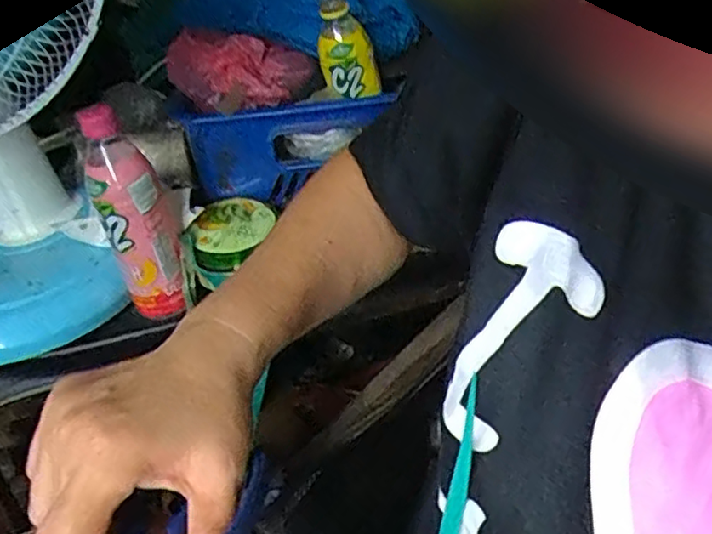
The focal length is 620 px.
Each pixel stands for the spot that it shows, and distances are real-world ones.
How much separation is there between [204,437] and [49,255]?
46.9 centimetres

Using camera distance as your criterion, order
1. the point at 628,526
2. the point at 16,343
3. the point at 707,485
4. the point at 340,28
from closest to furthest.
the point at 707,485 → the point at 628,526 → the point at 16,343 → the point at 340,28

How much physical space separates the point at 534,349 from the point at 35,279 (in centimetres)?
54.6

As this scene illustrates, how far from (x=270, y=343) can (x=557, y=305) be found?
15.1 centimetres

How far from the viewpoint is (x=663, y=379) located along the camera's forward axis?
6.94 inches

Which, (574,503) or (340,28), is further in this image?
(340,28)

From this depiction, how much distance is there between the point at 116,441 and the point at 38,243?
19.26 inches

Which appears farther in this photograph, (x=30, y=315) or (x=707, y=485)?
(x=30, y=315)

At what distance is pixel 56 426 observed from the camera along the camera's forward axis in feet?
0.832

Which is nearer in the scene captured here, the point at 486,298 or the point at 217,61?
the point at 486,298

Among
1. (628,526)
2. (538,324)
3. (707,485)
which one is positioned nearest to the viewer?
(707,485)

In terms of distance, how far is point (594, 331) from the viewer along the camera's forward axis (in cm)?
20.1

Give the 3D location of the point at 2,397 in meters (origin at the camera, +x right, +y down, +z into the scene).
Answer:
(-0.342, 0.126, 0.597)

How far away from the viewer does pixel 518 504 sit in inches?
8.64

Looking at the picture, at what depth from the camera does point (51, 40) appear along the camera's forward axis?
484mm

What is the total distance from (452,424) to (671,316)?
103 mm

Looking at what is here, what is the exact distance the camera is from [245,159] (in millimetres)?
681

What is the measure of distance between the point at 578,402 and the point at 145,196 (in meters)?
0.452

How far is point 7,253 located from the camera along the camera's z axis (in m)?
0.667

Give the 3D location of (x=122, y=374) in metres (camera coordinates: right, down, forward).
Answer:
(-0.106, 0.049, 0.281)

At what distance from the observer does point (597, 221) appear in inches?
7.87

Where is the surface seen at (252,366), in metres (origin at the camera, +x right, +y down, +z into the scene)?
(-0.050, 0.048, 0.298)

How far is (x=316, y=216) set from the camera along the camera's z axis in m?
0.383
